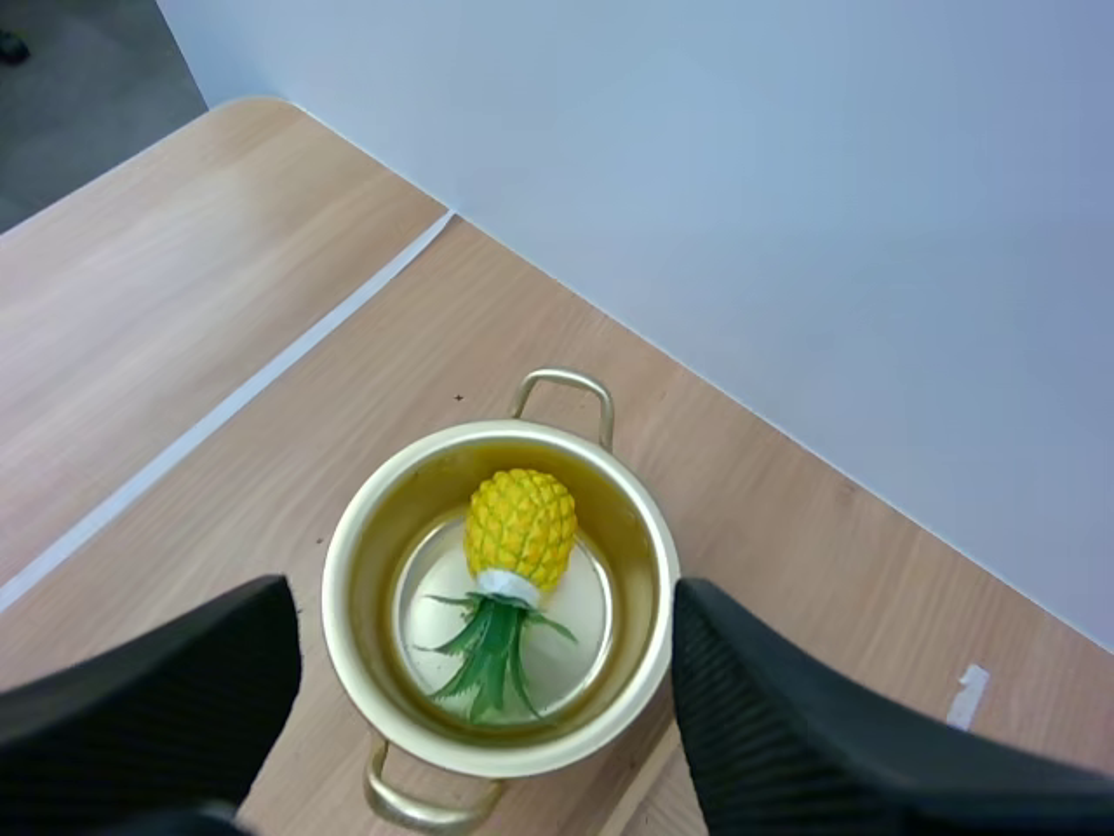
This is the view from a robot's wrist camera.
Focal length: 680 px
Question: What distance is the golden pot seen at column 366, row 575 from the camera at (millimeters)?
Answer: Approximately 302mm

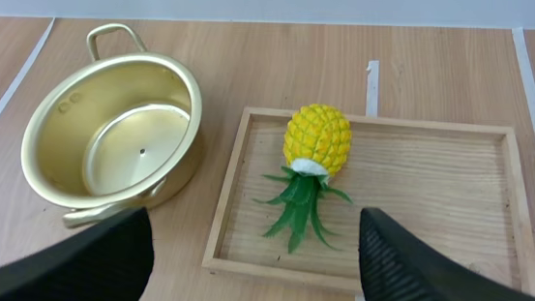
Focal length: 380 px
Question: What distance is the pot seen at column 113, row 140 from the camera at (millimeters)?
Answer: Approximately 399mm

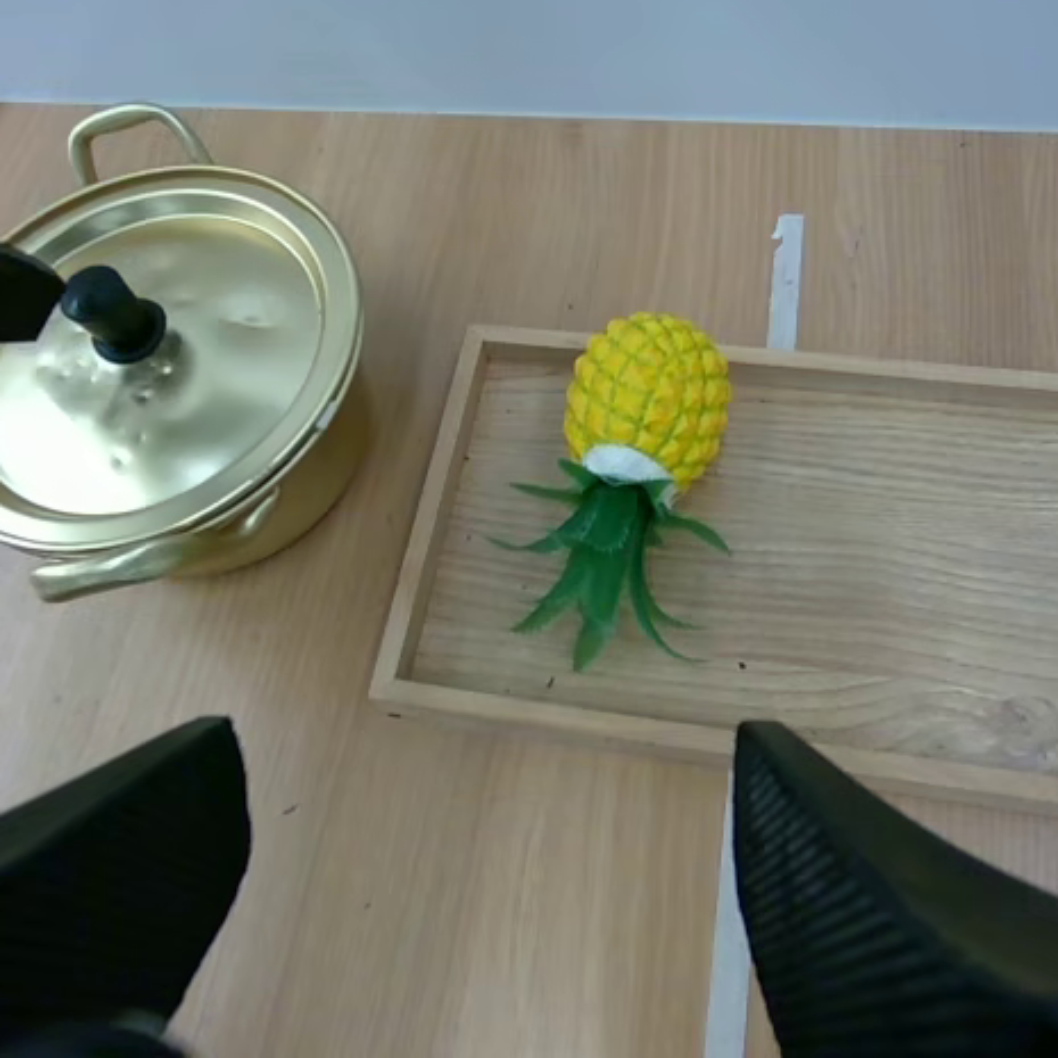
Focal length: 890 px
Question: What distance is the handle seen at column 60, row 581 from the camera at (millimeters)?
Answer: Approximately 263mm

